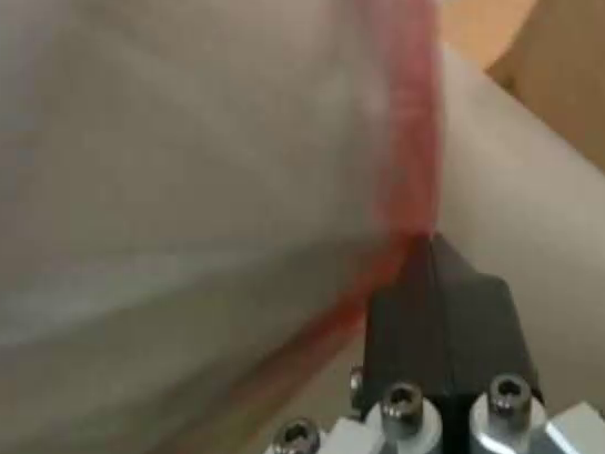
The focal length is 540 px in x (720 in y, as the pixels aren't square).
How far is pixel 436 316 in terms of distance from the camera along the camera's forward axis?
0.11m

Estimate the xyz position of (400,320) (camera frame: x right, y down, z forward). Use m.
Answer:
(0.021, 0.015, 0.115)

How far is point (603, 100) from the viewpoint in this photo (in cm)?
44.1

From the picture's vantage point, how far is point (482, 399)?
9.2 cm

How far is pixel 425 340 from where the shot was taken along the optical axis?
10.8cm

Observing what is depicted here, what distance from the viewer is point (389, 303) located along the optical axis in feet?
0.39

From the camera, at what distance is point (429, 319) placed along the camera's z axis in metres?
0.11

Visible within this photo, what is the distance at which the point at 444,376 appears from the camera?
99 mm

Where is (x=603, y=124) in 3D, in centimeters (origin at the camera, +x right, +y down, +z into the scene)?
(26.0, -6.6, 43.2)

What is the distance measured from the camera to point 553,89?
0.38 m

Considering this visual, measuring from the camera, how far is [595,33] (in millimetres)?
456
